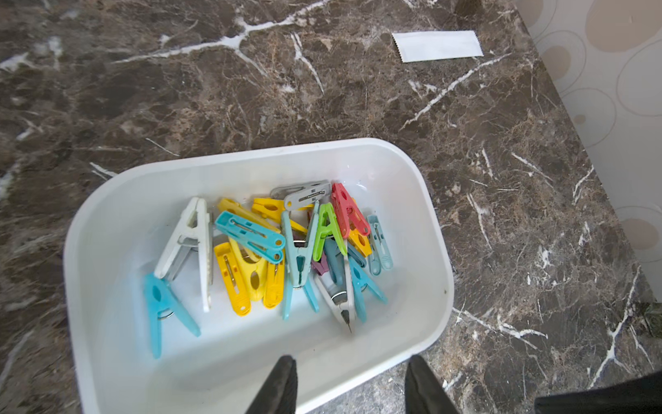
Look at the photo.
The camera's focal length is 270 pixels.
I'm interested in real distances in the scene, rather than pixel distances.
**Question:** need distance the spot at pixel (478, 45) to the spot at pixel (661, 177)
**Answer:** about 0.375 m

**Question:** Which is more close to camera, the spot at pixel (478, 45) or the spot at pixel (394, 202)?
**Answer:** the spot at pixel (394, 202)

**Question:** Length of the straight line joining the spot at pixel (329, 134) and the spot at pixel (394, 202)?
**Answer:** about 0.097 m

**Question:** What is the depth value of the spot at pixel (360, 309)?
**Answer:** about 0.247 m

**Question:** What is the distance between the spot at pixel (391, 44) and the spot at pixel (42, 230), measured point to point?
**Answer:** about 0.382 m

